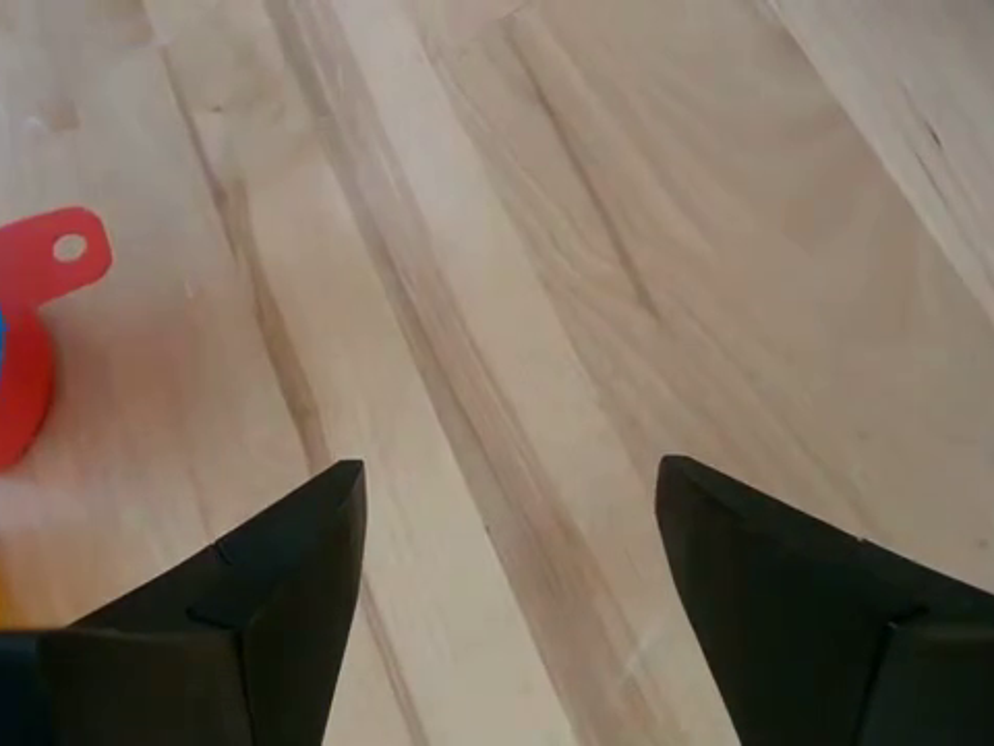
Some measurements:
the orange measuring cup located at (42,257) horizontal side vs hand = left
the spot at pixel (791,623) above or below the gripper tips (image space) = below
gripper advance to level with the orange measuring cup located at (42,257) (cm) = 11.3
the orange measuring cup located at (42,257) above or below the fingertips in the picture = above
